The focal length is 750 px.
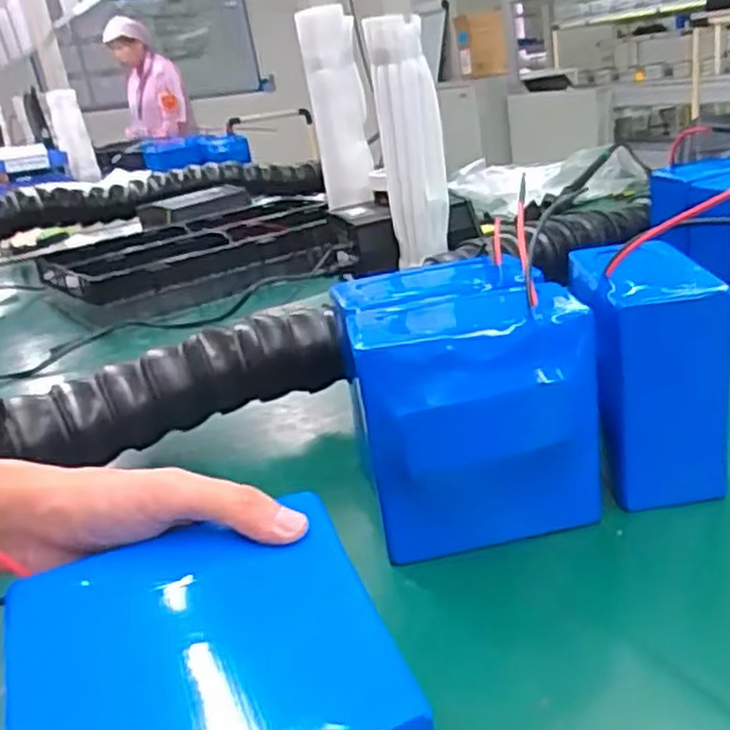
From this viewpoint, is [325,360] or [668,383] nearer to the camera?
[668,383]

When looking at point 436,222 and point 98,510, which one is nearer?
point 98,510

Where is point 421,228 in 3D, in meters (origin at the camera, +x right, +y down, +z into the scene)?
(0.072, -0.169, 0.945)

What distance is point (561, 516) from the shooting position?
0.46m

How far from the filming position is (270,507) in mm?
350

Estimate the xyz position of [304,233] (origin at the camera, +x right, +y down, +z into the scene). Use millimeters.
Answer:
(-86, -196, 1161)

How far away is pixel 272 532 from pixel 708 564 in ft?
0.96

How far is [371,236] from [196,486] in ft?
2.23

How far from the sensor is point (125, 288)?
3.491 ft

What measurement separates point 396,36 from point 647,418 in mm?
598

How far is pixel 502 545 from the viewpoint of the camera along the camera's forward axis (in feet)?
1.54

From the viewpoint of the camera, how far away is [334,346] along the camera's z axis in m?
0.65

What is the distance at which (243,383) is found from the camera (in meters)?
0.65

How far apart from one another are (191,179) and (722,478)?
133.7 cm

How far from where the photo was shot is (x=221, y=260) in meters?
1.10

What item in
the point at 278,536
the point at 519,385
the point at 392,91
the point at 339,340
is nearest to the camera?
the point at 278,536

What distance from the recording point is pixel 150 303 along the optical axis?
105.7 centimetres

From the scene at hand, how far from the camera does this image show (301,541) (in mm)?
351

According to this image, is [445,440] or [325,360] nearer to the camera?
[445,440]

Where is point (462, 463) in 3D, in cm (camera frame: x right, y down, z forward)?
(5.7, 5.8, 43.2)

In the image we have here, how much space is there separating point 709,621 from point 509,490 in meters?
0.17

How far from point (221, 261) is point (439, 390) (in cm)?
73.5

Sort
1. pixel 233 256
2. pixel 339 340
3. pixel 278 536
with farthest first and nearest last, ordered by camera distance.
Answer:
1. pixel 233 256
2. pixel 339 340
3. pixel 278 536
